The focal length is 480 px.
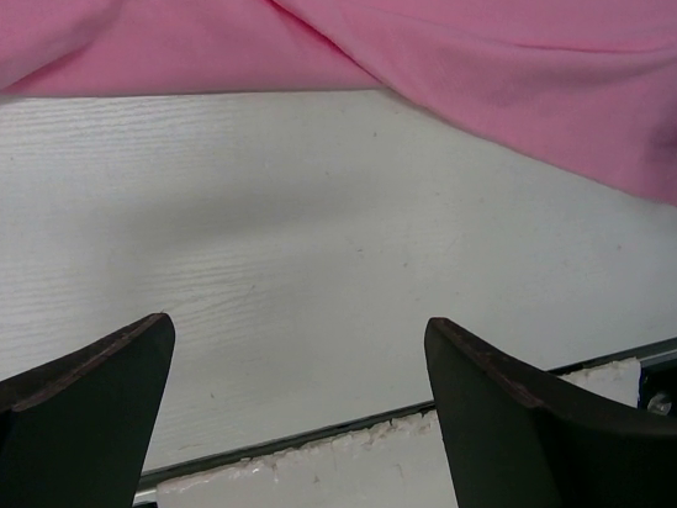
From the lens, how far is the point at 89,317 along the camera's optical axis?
262 millimetres

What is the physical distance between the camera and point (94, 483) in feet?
0.310

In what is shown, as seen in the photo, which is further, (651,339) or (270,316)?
(651,339)

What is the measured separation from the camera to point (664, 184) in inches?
15.53

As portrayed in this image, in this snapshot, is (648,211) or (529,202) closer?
(529,202)

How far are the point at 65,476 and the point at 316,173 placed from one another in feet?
0.762

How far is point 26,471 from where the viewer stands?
2.82 inches

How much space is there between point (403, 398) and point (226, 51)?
25.6cm

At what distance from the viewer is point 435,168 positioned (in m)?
0.323

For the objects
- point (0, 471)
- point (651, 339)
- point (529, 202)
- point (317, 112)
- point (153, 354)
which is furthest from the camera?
point (651, 339)

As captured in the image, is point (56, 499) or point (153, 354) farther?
point (153, 354)

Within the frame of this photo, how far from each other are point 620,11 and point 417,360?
0.286 meters

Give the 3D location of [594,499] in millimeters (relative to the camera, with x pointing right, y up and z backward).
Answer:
(34, -32, -63)

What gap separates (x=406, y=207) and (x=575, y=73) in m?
0.156

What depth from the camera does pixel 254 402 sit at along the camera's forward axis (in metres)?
0.307

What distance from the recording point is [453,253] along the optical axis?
0.340 m

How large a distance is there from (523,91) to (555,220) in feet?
0.320

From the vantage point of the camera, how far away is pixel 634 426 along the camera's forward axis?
0.203ft

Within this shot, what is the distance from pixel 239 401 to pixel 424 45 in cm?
25.1

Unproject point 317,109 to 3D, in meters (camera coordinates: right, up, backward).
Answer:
(-0.013, 0.086, -0.289)

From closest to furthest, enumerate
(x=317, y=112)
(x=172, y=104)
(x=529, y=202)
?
(x=172, y=104) → (x=317, y=112) → (x=529, y=202)

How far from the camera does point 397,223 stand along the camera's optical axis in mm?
320

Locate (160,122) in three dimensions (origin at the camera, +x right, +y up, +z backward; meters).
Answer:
(-0.096, 0.071, -0.259)
